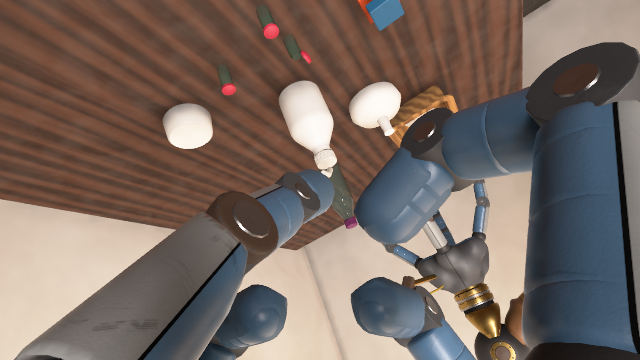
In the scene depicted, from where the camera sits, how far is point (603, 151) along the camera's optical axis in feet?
0.206

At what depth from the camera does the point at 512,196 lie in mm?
1834

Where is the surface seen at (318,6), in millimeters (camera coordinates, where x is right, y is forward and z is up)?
(-3, 626, 304)

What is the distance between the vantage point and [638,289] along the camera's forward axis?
0.049m

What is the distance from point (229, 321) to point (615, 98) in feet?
0.442

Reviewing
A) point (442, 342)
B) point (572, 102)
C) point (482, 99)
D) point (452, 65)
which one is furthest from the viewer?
point (482, 99)

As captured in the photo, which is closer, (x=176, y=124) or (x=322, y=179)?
(x=322, y=179)

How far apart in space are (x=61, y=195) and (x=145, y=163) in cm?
20.3

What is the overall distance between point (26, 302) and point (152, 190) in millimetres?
412

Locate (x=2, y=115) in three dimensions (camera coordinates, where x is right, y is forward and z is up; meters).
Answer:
(-0.530, 0.596, 0.108)

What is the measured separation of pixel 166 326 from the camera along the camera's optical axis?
62mm

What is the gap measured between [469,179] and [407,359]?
2.041 meters

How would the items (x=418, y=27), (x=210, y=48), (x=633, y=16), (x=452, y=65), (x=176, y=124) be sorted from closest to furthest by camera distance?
(x=210, y=48), (x=176, y=124), (x=418, y=27), (x=452, y=65), (x=633, y=16)

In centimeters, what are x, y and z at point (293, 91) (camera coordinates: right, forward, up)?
(-5.6, 74.9, 18.6)

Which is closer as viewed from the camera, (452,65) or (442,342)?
(442,342)

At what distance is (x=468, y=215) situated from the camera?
1911 mm

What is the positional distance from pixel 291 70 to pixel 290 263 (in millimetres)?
1535

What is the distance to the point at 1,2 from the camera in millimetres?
460

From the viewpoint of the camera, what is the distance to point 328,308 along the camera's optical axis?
2.150m

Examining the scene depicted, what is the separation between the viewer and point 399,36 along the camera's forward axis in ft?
2.478

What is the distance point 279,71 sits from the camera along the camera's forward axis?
72.3 centimetres

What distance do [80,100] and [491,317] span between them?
0.774 metres
